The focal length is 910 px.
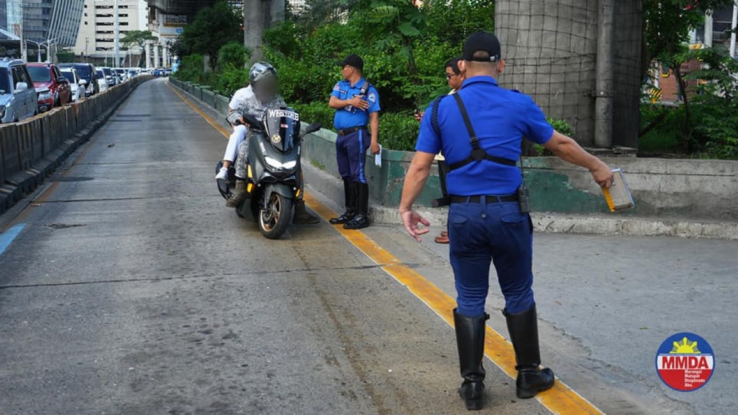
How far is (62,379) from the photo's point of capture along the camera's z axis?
527cm

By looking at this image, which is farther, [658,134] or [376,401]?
[658,134]

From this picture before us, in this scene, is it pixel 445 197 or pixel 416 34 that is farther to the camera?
pixel 416 34

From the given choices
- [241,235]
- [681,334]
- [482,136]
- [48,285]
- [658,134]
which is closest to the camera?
[482,136]

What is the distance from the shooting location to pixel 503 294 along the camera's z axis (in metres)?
4.84

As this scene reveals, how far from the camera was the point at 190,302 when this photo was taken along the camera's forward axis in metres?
6.97

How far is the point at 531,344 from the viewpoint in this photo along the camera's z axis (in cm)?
489

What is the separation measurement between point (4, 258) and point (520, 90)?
19.3ft

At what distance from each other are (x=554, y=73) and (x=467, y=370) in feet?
20.9

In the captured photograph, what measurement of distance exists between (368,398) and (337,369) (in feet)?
1.68

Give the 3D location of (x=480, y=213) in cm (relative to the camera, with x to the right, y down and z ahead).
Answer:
(56, 3, 462)

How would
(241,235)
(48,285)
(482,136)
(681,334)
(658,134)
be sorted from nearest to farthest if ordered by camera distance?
(482,136) < (681,334) < (48,285) < (241,235) < (658,134)

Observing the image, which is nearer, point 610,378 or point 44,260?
point 610,378

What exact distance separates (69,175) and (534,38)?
8.68 meters

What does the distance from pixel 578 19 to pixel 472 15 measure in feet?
21.4

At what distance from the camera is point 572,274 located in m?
7.75

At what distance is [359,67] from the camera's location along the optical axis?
977 centimetres

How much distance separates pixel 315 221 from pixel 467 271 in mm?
5706

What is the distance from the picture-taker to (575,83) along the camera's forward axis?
10.5 metres

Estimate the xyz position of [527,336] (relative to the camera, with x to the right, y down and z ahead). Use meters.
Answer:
(0.85, 0.69, 4.87)

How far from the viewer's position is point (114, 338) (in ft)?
19.9

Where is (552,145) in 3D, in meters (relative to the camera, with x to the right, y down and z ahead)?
(0.98, -0.33, 4.85)

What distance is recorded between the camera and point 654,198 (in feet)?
30.9
